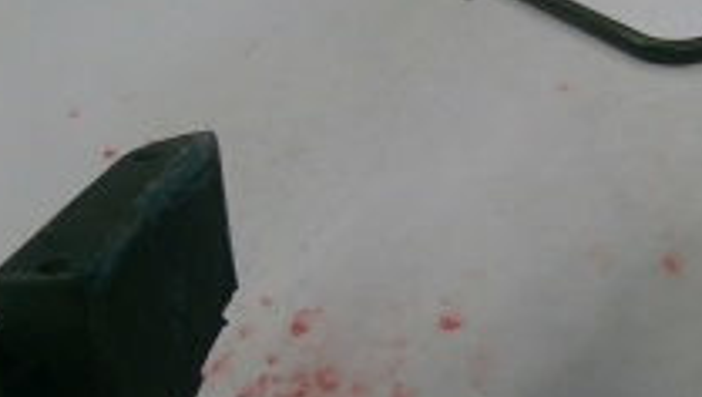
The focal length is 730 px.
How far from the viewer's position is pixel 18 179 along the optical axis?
213 millimetres

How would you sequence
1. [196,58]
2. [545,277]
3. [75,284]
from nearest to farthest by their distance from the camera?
[75,284], [545,277], [196,58]

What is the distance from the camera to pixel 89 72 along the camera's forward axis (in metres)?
0.232

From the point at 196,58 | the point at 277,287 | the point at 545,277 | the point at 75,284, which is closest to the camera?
the point at 75,284

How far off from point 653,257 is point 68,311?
10.9 cm

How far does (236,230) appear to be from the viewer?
17.8cm

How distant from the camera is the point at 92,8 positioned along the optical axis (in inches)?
9.91

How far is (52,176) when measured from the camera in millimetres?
210

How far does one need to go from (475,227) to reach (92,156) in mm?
111

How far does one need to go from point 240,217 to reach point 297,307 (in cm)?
3.1

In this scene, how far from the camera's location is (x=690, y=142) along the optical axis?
151 millimetres

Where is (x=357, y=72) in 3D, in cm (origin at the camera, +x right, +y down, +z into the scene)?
(0.3, -3.3, 19.6)

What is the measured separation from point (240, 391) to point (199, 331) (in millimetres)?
56

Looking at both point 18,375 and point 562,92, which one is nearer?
point 18,375

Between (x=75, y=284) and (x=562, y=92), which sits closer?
(x=75, y=284)

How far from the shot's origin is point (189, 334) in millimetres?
98

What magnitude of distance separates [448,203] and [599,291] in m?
0.040

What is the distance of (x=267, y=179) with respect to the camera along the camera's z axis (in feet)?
0.605

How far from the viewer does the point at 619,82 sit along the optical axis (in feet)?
0.547

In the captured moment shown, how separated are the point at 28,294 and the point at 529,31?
14.3cm

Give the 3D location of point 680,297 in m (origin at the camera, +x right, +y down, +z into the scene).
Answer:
(0.064, 0.019, 0.133)

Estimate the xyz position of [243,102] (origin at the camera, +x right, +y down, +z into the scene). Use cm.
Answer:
(-2.8, -2.6, 20.3)

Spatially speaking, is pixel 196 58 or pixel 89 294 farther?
pixel 196 58
